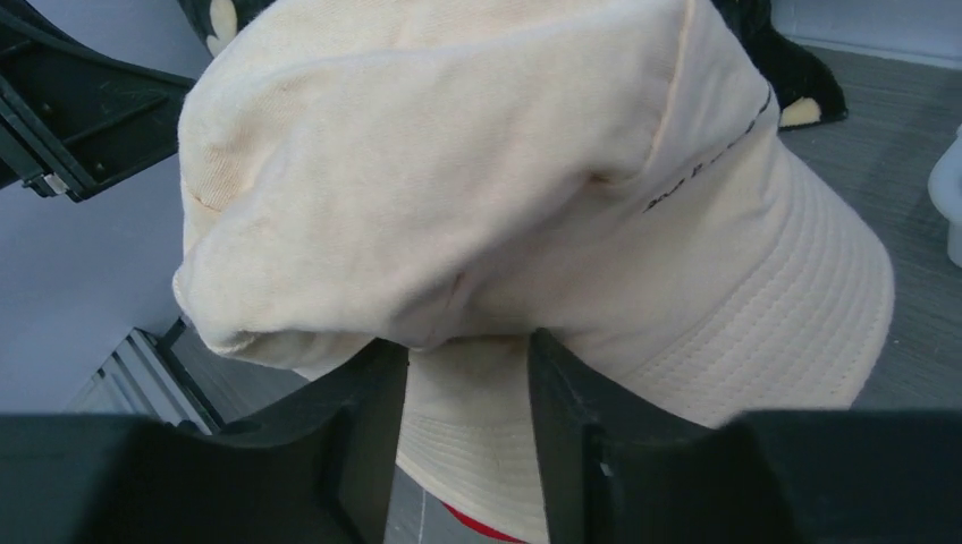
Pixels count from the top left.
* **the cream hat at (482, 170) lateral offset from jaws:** Right by 0.4 cm
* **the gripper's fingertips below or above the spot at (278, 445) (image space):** Above
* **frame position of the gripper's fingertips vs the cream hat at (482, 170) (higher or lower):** Lower
